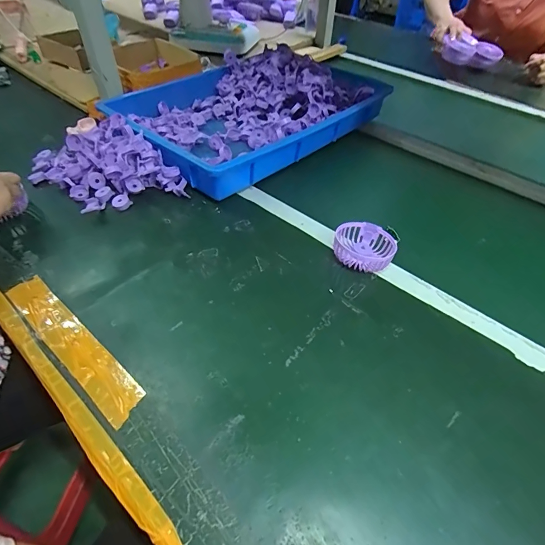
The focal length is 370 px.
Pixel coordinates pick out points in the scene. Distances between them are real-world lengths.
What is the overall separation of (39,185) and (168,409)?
0.505 meters

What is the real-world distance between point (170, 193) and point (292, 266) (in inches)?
10.32

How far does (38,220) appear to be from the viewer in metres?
0.614

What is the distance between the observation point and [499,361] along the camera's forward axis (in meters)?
0.429

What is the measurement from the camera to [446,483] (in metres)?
0.350

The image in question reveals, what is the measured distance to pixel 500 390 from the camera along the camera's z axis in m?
0.406

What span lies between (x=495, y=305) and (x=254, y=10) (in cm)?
130.7

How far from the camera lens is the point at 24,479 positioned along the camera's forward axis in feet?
3.376

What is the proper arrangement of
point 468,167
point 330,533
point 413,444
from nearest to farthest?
point 330,533 < point 413,444 < point 468,167

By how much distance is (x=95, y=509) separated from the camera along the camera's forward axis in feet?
2.657

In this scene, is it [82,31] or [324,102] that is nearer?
[324,102]

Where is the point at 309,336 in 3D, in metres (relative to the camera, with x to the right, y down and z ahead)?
(0.046, 0.080, 0.458)

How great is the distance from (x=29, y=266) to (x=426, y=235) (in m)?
0.862

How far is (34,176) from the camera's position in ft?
2.146

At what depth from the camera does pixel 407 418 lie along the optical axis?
0.390 m

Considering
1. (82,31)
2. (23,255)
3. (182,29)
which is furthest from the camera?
(182,29)

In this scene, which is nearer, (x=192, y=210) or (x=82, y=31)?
(x=192, y=210)

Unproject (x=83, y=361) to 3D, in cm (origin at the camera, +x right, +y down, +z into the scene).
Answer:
(-22.3, 10.5, 43.1)

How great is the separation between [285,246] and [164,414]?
29.1 centimetres

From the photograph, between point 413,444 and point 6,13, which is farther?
point 6,13

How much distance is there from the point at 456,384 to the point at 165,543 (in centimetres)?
33.4

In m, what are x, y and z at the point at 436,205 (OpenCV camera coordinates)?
(0.404, -0.165, 0.900)

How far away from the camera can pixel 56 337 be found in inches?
17.81
